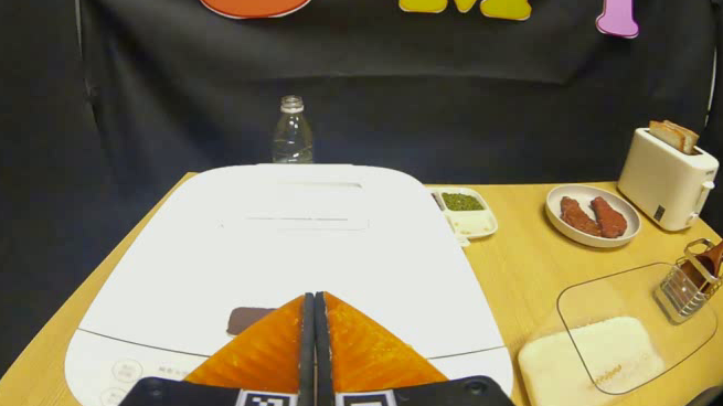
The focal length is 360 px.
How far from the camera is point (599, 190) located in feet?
1.898

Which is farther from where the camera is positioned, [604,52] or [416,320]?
[604,52]

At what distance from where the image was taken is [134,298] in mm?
167

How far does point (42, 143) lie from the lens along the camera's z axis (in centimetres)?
48.2

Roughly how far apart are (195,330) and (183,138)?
673 mm

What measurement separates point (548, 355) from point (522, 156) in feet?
2.172

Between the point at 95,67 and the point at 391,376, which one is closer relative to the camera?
the point at 391,376

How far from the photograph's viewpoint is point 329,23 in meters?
0.598

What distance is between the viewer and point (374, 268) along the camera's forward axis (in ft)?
0.724

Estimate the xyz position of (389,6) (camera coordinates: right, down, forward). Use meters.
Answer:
(0.064, -0.431, 0.588)

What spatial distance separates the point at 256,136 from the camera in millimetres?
723

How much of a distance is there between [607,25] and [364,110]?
2.184 feet

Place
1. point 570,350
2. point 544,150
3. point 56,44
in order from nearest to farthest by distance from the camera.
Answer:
point 570,350 → point 56,44 → point 544,150

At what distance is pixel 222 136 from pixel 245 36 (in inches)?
9.90

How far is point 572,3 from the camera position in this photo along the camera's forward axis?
1.911ft

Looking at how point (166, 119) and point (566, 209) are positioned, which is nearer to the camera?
point (566, 209)

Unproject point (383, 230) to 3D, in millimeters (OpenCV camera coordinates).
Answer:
(16, 22, 253)

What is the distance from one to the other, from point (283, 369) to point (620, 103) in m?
1.004

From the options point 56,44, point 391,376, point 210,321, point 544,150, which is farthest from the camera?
point 544,150

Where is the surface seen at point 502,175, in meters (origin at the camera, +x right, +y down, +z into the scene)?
(0.367, -0.068, 0.864)

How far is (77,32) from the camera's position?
1.559 ft

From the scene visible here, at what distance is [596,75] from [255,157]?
2.858ft

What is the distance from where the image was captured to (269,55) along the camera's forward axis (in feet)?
2.032
